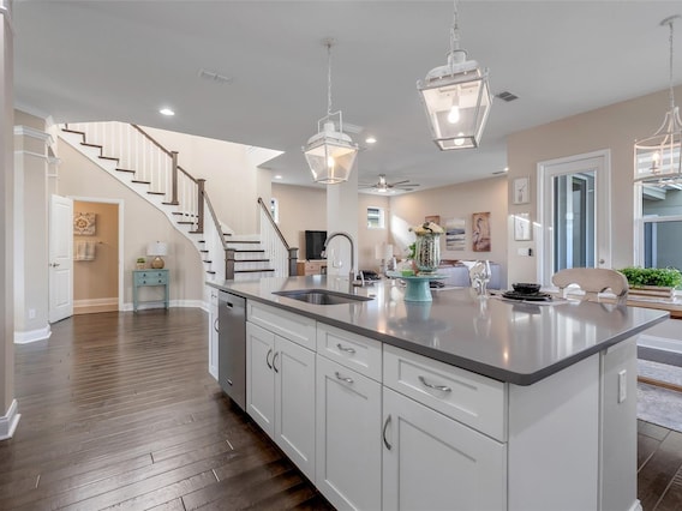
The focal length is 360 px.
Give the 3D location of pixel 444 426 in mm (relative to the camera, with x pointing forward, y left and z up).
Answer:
(1054, -314, -514)

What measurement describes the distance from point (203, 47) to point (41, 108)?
2805 millimetres

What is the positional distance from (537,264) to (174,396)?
464cm

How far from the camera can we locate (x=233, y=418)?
8.47 feet

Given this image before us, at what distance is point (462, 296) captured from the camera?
2.16 m

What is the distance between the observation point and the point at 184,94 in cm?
398

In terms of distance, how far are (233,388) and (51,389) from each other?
1.76 m

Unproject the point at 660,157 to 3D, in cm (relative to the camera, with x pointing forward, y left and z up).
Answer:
(289, -272, 83)

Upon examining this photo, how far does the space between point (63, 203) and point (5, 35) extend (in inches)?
167

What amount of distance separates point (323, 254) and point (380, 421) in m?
2.13

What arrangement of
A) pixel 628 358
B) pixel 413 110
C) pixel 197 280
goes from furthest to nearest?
pixel 197 280, pixel 413 110, pixel 628 358

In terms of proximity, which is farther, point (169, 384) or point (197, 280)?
point (197, 280)

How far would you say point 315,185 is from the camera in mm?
9340

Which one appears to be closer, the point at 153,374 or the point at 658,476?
the point at 658,476

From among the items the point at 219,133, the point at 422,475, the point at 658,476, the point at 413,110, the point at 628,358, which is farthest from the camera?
the point at 219,133

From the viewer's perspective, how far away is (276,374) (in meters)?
2.02

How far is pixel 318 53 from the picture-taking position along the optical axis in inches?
122

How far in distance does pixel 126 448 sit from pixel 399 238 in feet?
30.4

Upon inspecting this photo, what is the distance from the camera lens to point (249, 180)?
25.3 ft

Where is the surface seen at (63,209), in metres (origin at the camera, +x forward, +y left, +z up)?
(5.96, 4.46, 0.75)

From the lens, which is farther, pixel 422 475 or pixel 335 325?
pixel 335 325

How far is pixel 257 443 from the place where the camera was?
2237 millimetres

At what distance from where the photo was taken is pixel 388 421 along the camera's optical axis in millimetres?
1250
